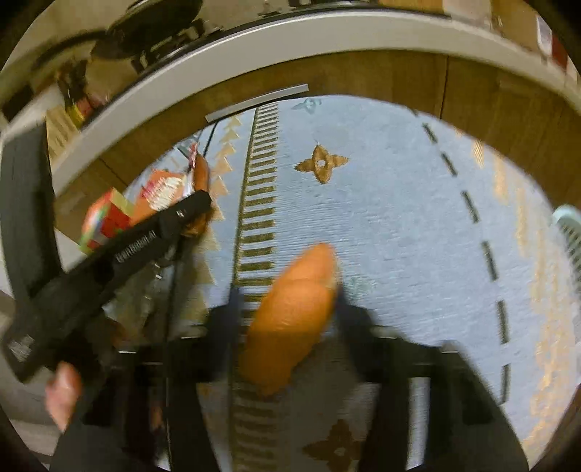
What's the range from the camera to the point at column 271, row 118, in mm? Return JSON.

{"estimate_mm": 231}

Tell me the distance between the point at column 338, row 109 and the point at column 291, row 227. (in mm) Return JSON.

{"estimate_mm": 149}

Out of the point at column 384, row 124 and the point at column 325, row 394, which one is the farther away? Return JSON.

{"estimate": "point at column 384, row 124"}

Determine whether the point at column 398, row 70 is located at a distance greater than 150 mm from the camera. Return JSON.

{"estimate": true}

